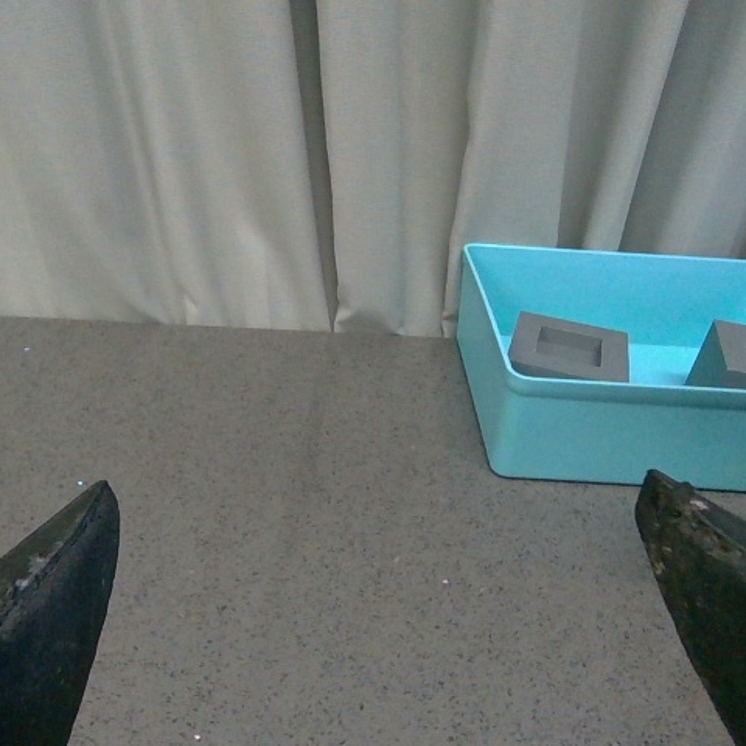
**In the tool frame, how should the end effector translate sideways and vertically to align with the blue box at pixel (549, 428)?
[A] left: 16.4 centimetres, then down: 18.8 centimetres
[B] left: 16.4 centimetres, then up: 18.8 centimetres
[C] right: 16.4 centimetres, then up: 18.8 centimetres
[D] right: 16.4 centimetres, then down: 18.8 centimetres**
D

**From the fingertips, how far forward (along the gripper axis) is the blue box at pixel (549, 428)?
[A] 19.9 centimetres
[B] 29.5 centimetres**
B

